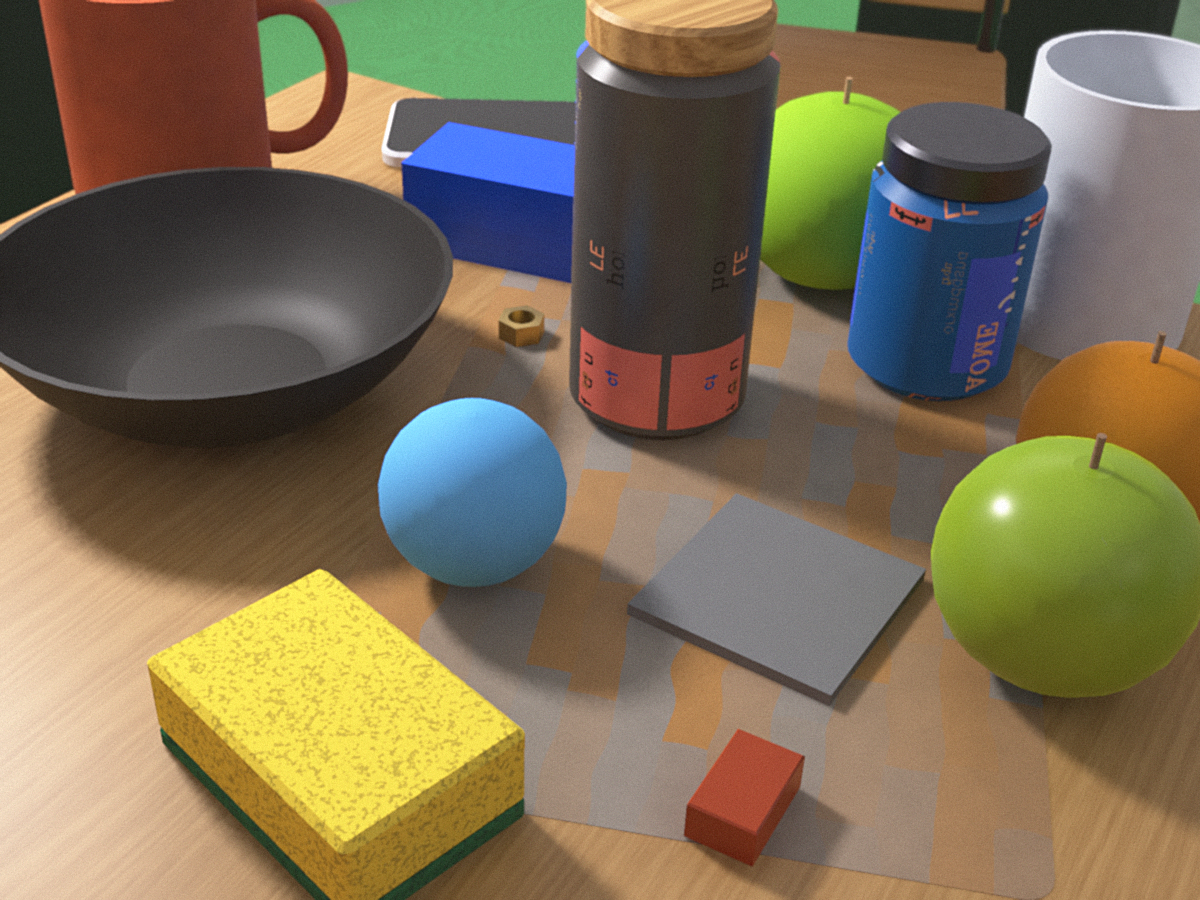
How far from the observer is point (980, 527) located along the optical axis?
1.332 feet

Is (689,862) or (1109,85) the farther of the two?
(1109,85)

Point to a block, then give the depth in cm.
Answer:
(744, 797), 38.0 cm

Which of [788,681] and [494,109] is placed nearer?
[788,681]

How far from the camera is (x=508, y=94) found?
10.465 ft

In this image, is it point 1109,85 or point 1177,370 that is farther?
point 1109,85

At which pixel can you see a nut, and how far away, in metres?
(521,326), 0.574 metres

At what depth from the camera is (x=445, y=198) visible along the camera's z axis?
2.033 ft

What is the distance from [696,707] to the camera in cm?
42.3

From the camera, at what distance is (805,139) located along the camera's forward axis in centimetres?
57.8

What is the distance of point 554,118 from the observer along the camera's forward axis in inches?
29.08

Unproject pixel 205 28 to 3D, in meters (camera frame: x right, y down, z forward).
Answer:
(-0.155, -0.166, 0.591)

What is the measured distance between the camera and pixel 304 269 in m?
0.588

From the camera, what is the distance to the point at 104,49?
58.4 centimetres

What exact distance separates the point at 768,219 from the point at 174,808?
1.061ft

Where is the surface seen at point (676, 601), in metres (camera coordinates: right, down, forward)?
(0.023, 0.046, 0.453)

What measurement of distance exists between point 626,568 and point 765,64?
0.163 metres

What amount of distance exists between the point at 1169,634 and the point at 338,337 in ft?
1.040

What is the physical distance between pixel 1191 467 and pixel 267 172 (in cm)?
35.6
